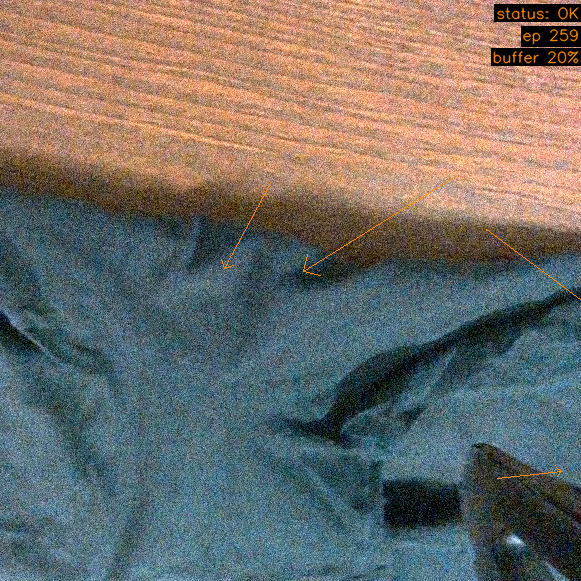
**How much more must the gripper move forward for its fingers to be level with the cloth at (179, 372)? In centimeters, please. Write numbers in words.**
Eleven centimetres.

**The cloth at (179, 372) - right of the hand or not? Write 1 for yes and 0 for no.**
0

